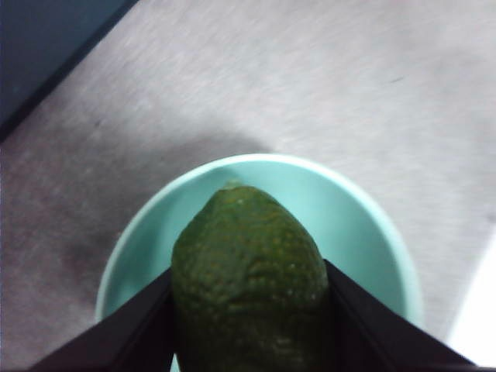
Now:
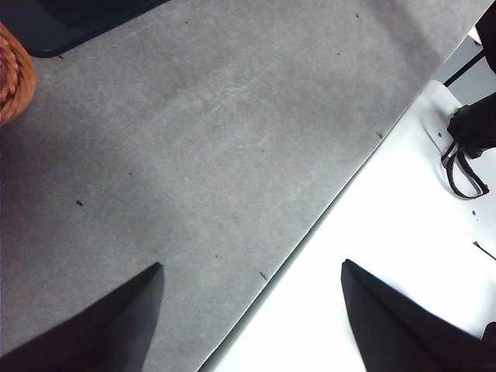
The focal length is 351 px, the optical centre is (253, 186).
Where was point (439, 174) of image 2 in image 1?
out of view
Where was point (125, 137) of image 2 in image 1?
out of view
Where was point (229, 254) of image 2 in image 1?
out of view
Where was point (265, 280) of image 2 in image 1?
out of view
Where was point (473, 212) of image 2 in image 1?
out of view
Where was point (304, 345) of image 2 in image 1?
out of view
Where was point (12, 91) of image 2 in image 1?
out of view
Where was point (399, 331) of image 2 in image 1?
on the gripper
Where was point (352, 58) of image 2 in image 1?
[428, 78]
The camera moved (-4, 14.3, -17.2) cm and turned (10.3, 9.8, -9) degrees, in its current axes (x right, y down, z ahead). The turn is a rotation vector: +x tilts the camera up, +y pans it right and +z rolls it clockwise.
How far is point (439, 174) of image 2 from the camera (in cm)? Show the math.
Match in image 1: out of view, so can't triangulate
Depth by eye: about 43.3 cm
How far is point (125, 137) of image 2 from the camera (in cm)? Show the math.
Match in image 1: out of view, so can't triangulate
Depth by eye: about 29.0 cm
